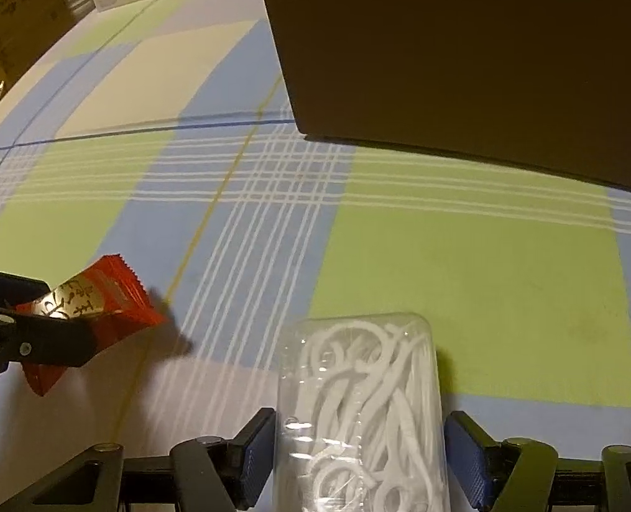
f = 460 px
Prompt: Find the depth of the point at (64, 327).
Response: 16.2 cm

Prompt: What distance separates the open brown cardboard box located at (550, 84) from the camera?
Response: 19.3 cm

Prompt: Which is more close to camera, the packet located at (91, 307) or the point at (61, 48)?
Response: the packet located at (91, 307)

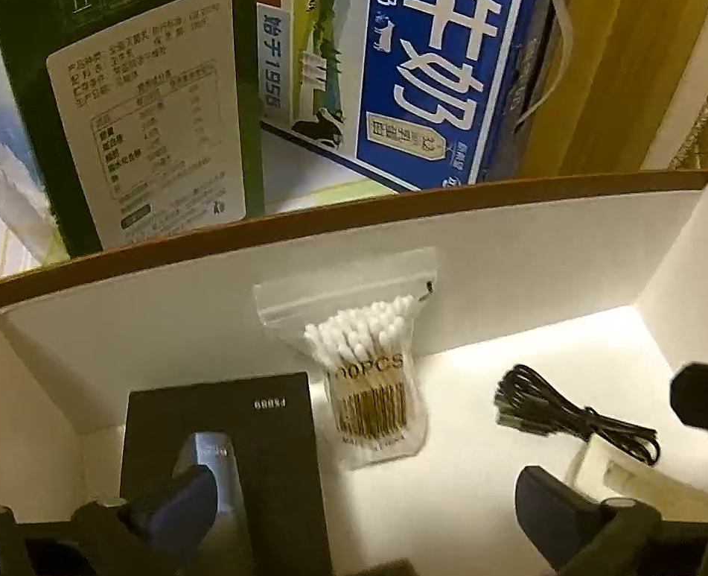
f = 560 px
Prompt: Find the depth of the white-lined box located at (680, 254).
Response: 27.9 cm

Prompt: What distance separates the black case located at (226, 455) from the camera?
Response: 20.1 cm

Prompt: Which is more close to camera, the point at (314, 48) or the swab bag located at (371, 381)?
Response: the swab bag located at (371, 381)

